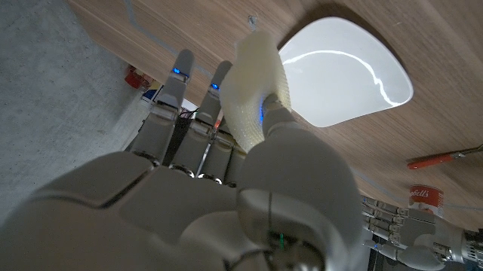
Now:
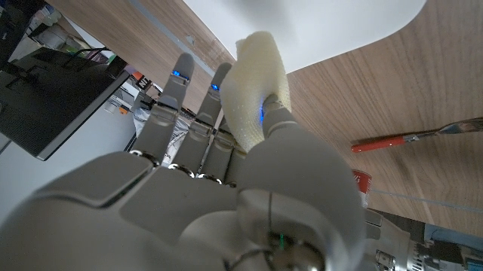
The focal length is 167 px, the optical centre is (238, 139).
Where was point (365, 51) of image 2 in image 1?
[392, 107]
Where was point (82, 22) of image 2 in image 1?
[200, 103]
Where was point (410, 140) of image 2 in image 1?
[456, 157]
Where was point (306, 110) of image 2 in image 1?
[359, 140]
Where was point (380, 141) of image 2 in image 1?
[432, 159]
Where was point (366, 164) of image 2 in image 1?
[430, 179]
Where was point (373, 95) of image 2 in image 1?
[410, 129]
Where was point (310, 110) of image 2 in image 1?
[362, 140]
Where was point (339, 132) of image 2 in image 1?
[393, 153]
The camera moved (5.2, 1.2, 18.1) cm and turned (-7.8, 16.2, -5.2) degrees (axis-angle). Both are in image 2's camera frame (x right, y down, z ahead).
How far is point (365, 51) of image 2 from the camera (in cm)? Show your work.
Same point in image 1: (392, 107)
Lens distortion: small, but non-square pixels can throw off triangulation
Depth by eye ≈ 18.9 cm
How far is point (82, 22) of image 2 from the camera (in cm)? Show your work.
Same point in image 1: (200, 103)
Lens distortion: small, but non-square pixels can throw off triangulation
Depth by eye ≈ 38.8 cm
